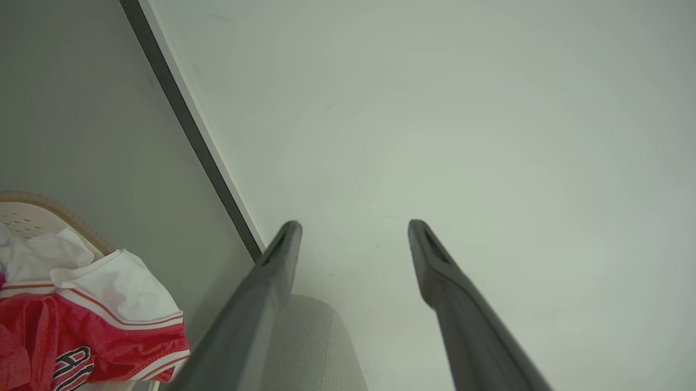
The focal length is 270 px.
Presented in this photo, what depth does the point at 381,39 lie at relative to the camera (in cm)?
51.4

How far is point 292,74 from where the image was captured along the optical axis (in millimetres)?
565

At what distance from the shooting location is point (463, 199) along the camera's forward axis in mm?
706

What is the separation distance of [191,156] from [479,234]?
2.680 feet

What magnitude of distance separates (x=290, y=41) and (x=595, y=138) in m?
0.71

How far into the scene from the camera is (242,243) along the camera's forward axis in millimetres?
873

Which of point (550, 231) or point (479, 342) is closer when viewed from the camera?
point (479, 342)

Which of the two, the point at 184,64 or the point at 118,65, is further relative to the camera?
the point at 184,64

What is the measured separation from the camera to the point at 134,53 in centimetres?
53.0

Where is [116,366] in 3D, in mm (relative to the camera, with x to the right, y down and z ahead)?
(-309, 214, 335)

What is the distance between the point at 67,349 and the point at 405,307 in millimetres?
911

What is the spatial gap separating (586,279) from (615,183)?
14.50 inches

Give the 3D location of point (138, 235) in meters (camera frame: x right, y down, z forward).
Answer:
(-0.420, 0.058, 0.519)

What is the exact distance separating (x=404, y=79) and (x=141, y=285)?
1.915 feet

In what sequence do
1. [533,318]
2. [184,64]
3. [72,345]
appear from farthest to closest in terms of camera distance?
[533,318], [184,64], [72,345]

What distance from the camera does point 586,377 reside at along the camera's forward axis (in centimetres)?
120.3

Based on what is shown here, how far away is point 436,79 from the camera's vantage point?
0.55 meters

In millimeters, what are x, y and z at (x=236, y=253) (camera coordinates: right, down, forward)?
(-353, 151, 836)

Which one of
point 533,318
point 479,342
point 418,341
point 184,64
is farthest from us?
point 418,341

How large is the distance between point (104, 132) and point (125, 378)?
0.41m

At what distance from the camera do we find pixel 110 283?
0.33 metres

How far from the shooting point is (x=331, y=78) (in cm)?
56.2
